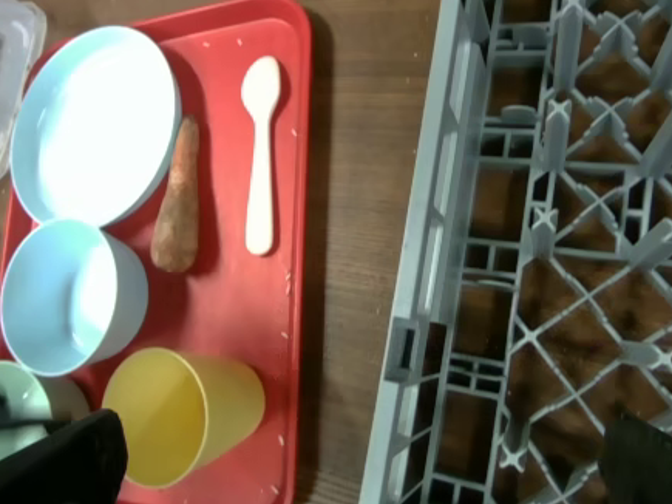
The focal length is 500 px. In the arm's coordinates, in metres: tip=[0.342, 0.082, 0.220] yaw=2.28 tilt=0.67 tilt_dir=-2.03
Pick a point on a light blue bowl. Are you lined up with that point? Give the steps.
Light blue bowl: pixel (74, 294)
Spot straight below the gripper: (473, 373)
Offset right in the image ≈ -0.332 m
Offset up in the image ≈ 0.057 m
Image right, in the arm's axes = (cos(yaw), sin(yaw)) = (cos(2.28), sin(2.28)) = (-0.651, 0.759)
Image up, in the arm's axes = (-sin(yaw), cos(yaw)) = (-0.759, -0.651)
Move = offset right × image right + offset up × image up = -0.332 × (-0.651, 0.759) + 0.057 × (-0.759, -0.651) = (0.173, -0.289) m
New position = tip + move = (0.342, 0.082) + (0.173, -0.289) = (0.515, -0.207) m
Distance to move = √(0.173² + (-0.289)²) = 0.337 m
Lined up (within 0.02 m)? 0.337 ≥ 0.02, so no
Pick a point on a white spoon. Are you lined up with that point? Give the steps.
White spoon: pixel (263, 81)
Spot straight below the gripper: (473, 373)
Offset right in the image ≈ -0.154 m
Offset up in the image ≈ 0.218 m
Image right, in the arm's axes = (cos(yaw), sin(yaw)) = (cos(2.28), sin(2.28)) = (-0.651, 0.759)
Image up, in the arm's axes = (-sin(yaw), cos(yaw)) = (-0.759, -0.651)
Move = offset right × image right + offset up × image up = -0.154 × (-0.651, 0.759) + 0.218 × (-0.759, -0.651) = (-0.065, -0.259) m
New position = tip + move = (0.342, 0.082) + (-0.065, -0.259) = (0.277, -0.177) m
Distance to move = √((-0.065)² + (-0.259)²) = 0.267 m
Lined up (within 0.02 m)? 0.267 ≥ 0.02, so no
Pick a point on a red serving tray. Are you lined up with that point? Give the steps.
Red serving tray: pixel (224, 308)
Spot straight below the gripper: (473, 373)
Offset right in the image ≈ -0.183 m
Offset up in the image ≈ 0.043 m
Image right, in the arm's axes = (cos(yaw), sin(yaw)) = (cos(2.28), sin(2.28)) = (-0.651, 0.759)
Image up, in the arm's axes = (-sin(yaw), cos(yaw)) = (-0.759, -0.651)
Move = offset right × image right + offset up × image up = -0.183 × (-0.651, 0.759) + 0.043 × (-0.759, -0.651) = (0.086, -0.167) m
New position = tip + move = (0.342, 0.082) + (0.086, -0.167) = (0.428, -0.085) m
Distance to move = √(0.086² + (-0.167)²) = 0.188 m
Lined up (within 0.02 m)? 0.188 ≥ 0.02, so no
